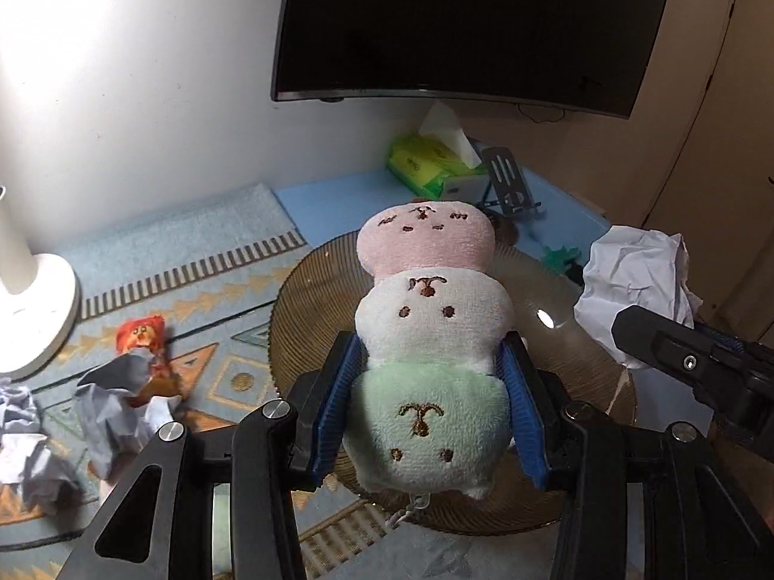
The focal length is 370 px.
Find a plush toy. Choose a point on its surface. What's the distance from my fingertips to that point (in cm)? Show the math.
Where the fingertips would meet: pixel (424, 340), depth ≈ 13.1 cm
Plush toy: pixel (431, 234), depth ≈ 14.0 cm
Ahead = object depth − fingertip depth = 14.0 − 13.1 = 0.9 cm
Right of the fingertips ≈ 0.2 cm
Down from the fingertips ≈ -3.9 cm
Straight-line distance = √(ahead² + right² + down²) = √(0.9² + 0.2² + (-3.9)²) = 4.0 cm
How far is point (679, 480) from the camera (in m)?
0.049
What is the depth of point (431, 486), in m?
0.086
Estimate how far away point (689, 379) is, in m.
0.094
